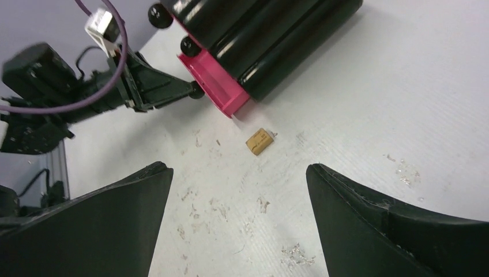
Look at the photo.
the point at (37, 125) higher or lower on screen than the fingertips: higher
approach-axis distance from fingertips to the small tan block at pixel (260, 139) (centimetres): 13.3
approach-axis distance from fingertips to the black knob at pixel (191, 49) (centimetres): 23.8
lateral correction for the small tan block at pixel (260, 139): right
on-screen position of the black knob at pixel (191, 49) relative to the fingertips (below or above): above
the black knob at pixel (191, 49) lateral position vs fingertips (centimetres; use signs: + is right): -6.9
